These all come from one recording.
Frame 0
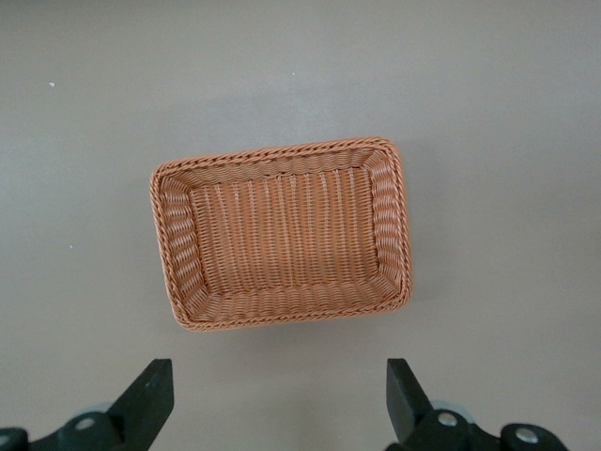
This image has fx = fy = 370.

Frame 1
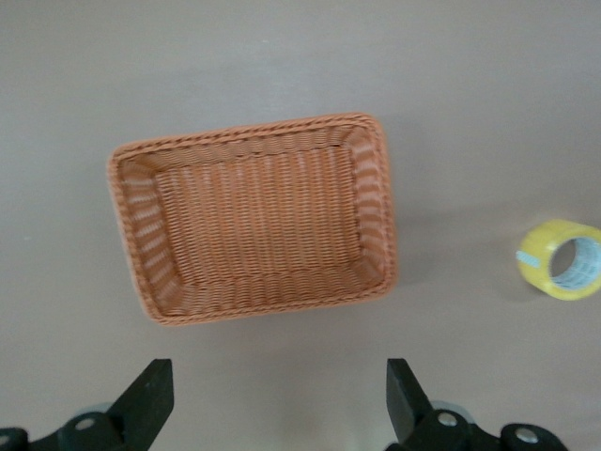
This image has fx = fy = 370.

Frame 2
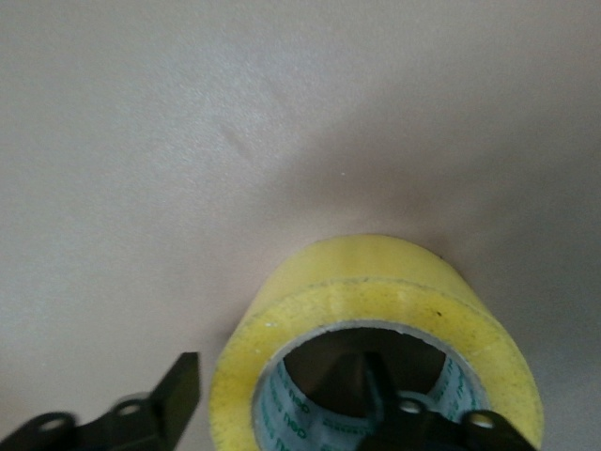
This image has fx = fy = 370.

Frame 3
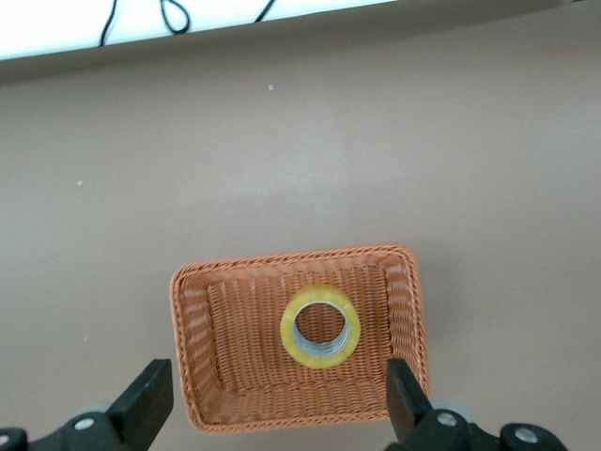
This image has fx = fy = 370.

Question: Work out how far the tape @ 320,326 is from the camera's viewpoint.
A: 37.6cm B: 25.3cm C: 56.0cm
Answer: C

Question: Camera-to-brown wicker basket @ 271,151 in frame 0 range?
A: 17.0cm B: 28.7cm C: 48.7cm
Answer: C

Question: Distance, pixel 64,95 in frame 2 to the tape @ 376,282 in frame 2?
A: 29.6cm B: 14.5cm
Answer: B

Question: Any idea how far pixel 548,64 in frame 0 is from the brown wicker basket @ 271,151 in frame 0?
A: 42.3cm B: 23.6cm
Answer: A

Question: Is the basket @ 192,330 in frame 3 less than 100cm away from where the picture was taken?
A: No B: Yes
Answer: B

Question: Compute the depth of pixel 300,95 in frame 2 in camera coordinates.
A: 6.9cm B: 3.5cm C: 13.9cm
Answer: C

